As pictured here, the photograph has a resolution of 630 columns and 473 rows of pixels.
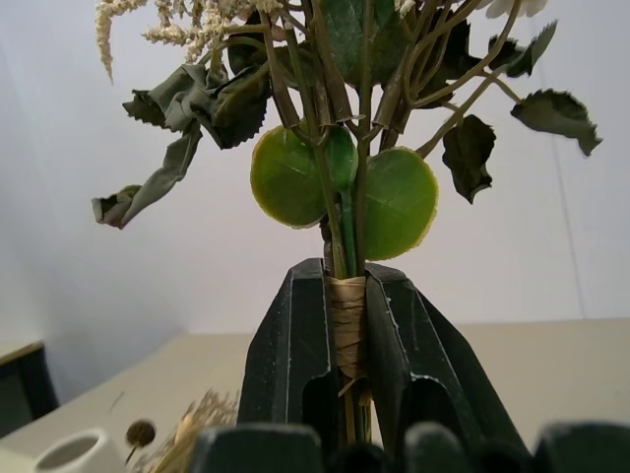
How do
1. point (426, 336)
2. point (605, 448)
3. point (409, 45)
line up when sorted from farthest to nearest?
point (409, 45)
point (426, 336)
point (605, 448)

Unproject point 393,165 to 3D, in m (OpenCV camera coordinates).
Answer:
(0.020, -0.017, 0.093)

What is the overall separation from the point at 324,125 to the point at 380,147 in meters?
0.020

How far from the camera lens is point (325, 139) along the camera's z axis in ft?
0.304

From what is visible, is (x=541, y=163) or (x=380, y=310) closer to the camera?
(x=380, y=310)

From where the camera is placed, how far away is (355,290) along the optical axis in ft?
0.298

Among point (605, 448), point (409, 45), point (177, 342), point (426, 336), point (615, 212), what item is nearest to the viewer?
point (605, 448)

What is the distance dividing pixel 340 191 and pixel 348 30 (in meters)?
0.038

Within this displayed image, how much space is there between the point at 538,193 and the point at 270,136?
0.514m

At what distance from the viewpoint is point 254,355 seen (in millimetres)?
66

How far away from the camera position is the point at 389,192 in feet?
0.301

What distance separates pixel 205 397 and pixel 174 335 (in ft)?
1.087

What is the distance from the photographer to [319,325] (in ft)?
0.222

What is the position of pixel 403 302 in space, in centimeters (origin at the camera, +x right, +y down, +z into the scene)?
(1.9, 1.3, 7.9)

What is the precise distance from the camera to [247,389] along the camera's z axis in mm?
61

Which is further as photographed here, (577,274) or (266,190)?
(577,274)

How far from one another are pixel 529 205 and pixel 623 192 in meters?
0.102

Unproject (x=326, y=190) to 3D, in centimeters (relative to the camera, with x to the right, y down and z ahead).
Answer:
(0.4, -1.1, 9.1)

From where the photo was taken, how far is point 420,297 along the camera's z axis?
8.1 centimetres

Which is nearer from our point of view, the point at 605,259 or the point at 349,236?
the point at 349,236

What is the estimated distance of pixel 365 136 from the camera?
9.1cm

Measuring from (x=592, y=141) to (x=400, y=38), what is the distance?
7.2 centimetres

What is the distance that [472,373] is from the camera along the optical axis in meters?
0.063
